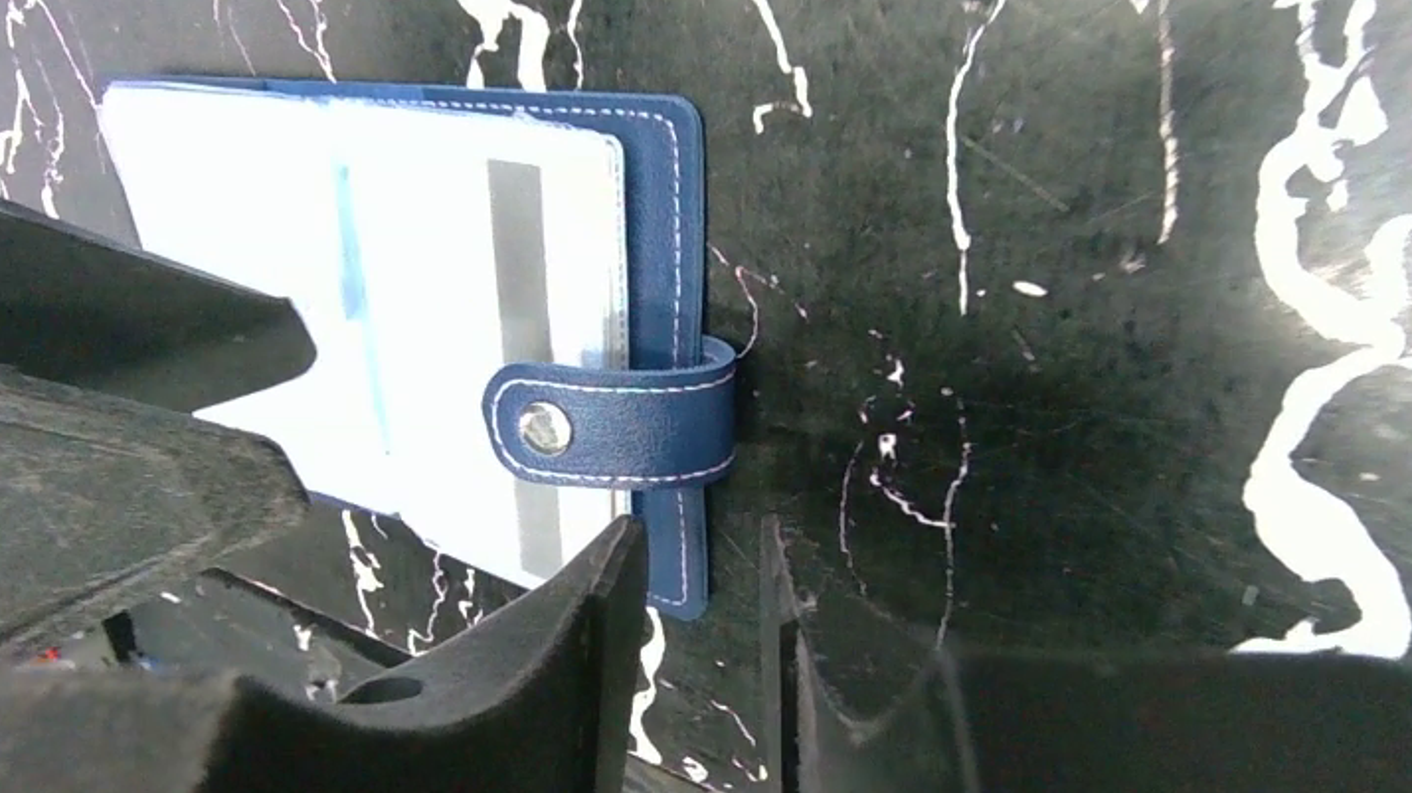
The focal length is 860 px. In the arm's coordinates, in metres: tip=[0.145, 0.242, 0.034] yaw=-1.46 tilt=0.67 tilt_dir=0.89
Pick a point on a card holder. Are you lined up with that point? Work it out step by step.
Card holder: at (627, 430)
Spot straight below the gripper: (752, 487)
Offset right in the image ≈ -0.011 m
Offset up in the image ≈ 0.019 m
Image right, in the arm's axes = (cos(yaw), sin(yaw)) = (cos(-1.46), sin(-1.46)) = (0.111, -0.994)
Image up, in the arm's axes = (-sin(yaw), cos(yaw)) = (0.994, 0.111)
Move = offset right · image right + offset up · image up = -0.011 · (0.111, -0.994) + 0.019 · (0.994, 0.111) = (0.018, 0.013) m
Target = tip + move = (0.145, 0.242) + (0.018, 0.013) = (0.163, 0.255) m
Length of the move = √(0.018² + 0.013²) = 0.022 m
Lined up (within 0.02 m)? 0.022 ≥ 0.02, so no
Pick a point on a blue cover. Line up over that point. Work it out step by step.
Blue cover: at (651, 123)
Spot straight below the gripper: (752, 487)
Offset right in the image ≈ -0.017 m
Offset up in the image ≈ 0.066 m
Image right, in the arm's axes = (cos(yaw), sin(yaw)) = (cos(-1.46), sin(-1.46)) = (0.111, -0.994)
Image up, in the arm's axes = (-sin(yaw), cos(yaw)) = (0.994, 0.111)
Move = offset right · image right + offset up · image up = -0.017 · (0.111, -0.994) + 0.066 · (0.994, 0.111) = (0.064, 0.024) m
Target = tip + move = (0.145, 0.242) + (0.064, 0.024) = (0.209, 0.266) m
Length of the move = √(0.064² + 0.024²) = 0.068 m
Lined up before the move (within 0.02 m)? 0.068 ≥ 0.02, so no
